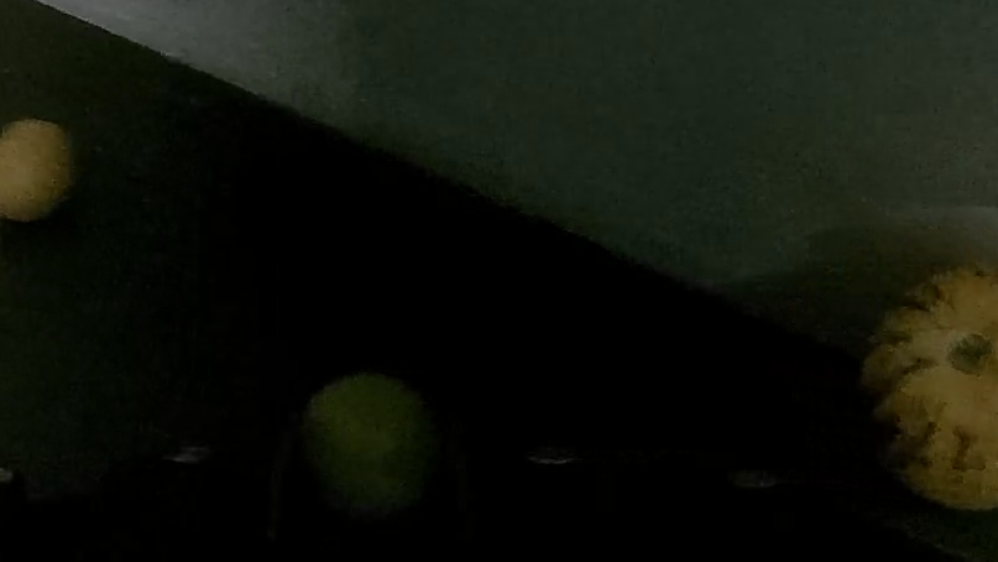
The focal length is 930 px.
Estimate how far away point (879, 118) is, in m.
0.170
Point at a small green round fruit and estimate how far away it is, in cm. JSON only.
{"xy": [369, 428], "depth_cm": 13.7}
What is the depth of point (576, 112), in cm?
21.9
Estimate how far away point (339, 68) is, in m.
0.257
